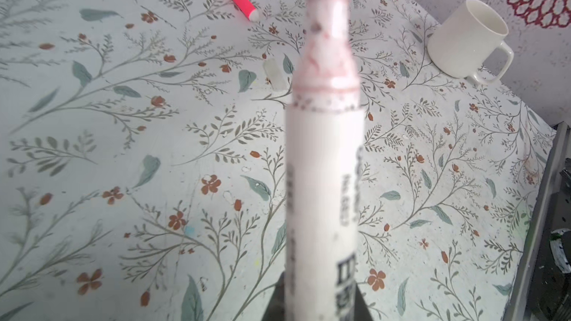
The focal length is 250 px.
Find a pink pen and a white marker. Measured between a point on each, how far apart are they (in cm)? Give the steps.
Pink pen: pixel (244, 4), depth ≈ 32.8 cm
White marker: pixel (323, 113), depth ≈ 4.3 cm
Difference across the image ≈ 19.1 cm
Depth difference = 32.8 − 4.3 = 28.5 cm
Total distance = √(difference across the image² + depth difference²) = √(19.1² + 28.5²) = 34.3 cm
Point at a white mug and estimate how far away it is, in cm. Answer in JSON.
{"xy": [469, 36], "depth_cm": 38.3}
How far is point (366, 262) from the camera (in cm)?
23.3
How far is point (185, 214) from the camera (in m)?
0.201
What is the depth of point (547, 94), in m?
0.501
